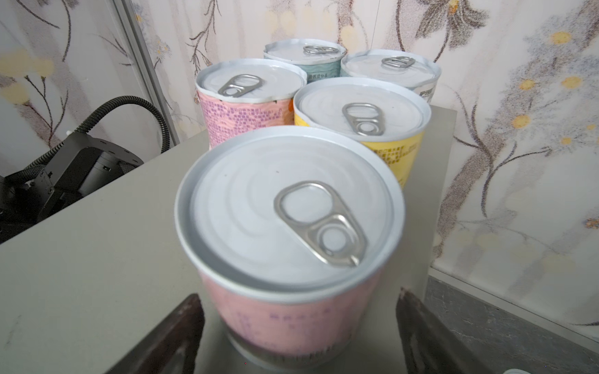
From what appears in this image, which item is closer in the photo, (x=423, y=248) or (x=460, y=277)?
(x=423, y=248)

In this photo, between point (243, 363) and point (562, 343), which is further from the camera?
point (562, 343)

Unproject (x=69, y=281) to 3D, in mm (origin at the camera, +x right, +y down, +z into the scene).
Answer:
(-116, 44, 120)

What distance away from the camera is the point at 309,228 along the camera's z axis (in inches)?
2.76

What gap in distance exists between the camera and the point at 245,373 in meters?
0.10

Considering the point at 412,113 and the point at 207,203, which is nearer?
the point at 207,203

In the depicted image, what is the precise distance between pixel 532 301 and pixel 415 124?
1.934 ft

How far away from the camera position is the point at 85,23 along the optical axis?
510 mm

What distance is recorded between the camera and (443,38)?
32.0 centimetres

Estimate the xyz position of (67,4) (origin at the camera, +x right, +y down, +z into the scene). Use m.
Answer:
(-0.493, -0.363, 0.476)

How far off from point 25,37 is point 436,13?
744 mm

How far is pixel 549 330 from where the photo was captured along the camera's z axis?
44.6 centimetres

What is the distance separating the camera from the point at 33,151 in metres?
0.52

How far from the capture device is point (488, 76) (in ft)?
1.05

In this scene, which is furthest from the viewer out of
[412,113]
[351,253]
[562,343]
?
[562,343]

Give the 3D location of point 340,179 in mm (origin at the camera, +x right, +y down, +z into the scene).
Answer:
(15, -3, 86)

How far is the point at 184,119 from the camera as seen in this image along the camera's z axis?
713 millimetres

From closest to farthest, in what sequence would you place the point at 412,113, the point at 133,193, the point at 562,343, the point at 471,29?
the point at 412,113
the point at 133,193
the point at 471,29
the point at 562,343

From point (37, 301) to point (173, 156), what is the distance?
113mm

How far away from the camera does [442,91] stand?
0.36 meters

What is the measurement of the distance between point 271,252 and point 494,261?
574mm

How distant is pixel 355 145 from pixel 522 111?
377 millimetres

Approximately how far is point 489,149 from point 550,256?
222 millimetres
